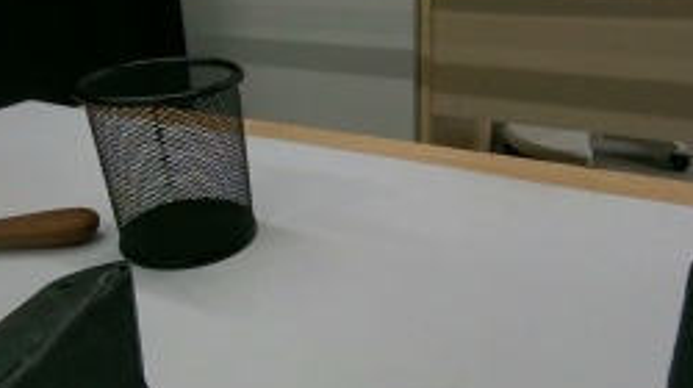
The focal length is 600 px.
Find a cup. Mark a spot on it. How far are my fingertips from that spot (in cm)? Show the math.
Where the fingertips would meet: pixel (397, 284), depth ≈ 11.2 cm
Cup: pixel (162, 103), depth ≈ 29.2 cm
Ahead = object depth − fingertip depth = 29.2 − 11.2 = 18.0 cm
Right of the fingertips ≈ -10.0 cm
Down from the fingertips ≈ -7.7 cm
Straight-line distance = √(ahead² + right² + down²) = √(18.0² + (-10.0)² + (-7.7)²) = 22.0 cm
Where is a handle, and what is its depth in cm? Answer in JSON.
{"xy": [59, 228], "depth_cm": 35.5}
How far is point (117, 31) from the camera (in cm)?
151.1
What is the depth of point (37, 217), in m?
0.36
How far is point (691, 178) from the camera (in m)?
1.89
